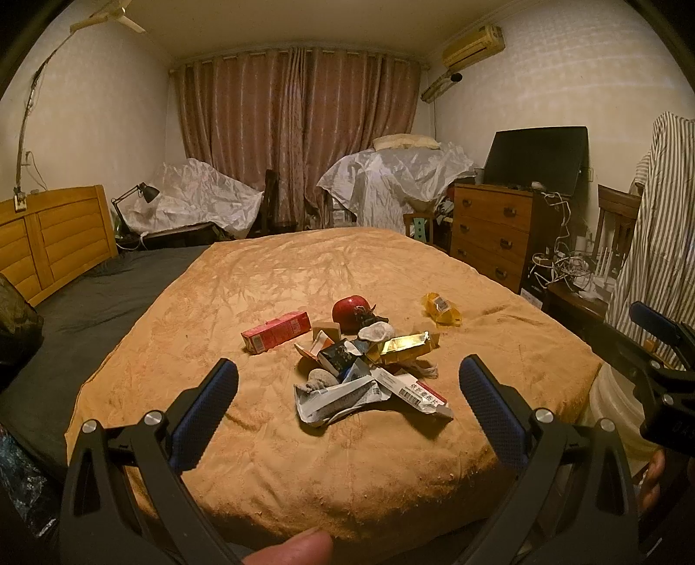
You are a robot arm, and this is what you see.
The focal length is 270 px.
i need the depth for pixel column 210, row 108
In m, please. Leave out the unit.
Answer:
2.0
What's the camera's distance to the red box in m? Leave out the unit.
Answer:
0.5
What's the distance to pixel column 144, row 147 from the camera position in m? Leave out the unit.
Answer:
1.6
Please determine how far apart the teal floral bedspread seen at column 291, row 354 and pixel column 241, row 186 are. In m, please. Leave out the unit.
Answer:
teal floral bedspread not found
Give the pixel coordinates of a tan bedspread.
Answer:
column 304, row 278
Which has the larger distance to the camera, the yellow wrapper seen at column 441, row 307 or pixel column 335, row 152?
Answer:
pixel column 335, row 152
